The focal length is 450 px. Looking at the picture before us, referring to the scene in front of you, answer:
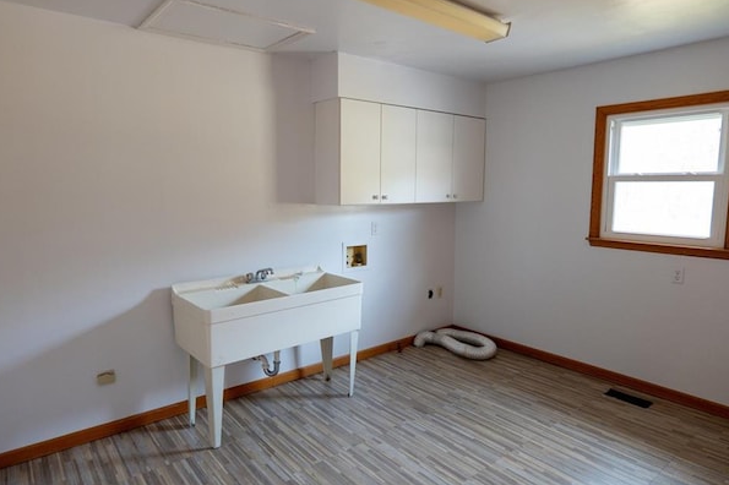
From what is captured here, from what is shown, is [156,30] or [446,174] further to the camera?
[446,174]

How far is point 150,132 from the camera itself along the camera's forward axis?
8.97ft

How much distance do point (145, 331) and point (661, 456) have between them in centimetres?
314

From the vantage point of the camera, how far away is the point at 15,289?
2388 mm

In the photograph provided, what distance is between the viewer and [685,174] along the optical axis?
312cm

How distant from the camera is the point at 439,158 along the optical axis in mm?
3946

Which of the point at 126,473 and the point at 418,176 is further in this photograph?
the point at 418,176

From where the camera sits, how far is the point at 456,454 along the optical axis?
103 inches

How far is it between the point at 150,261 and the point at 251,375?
1122 millimetres

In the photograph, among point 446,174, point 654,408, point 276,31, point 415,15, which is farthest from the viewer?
point 446,174

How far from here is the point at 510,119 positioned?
13.5 feet

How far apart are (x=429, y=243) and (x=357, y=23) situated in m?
2.34

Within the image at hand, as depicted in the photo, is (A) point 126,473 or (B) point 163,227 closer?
(A) point 126,473

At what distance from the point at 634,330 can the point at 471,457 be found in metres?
1.75

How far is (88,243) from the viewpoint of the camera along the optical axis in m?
2.58

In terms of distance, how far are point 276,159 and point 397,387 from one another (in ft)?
6.37

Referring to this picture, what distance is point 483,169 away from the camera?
4.35m

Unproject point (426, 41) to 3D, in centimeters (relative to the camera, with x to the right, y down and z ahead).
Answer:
(40, -129, 290)

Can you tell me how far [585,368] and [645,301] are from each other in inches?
29.0

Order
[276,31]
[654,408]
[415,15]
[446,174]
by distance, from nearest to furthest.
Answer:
[415,15]
[276,31]
[654,408]
[446,174]

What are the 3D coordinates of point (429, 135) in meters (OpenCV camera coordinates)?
(0.55, -0.91, 3.84)

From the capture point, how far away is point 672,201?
127 inches

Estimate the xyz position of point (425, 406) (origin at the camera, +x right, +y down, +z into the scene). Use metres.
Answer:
(0.43, 1.14, 3.18)
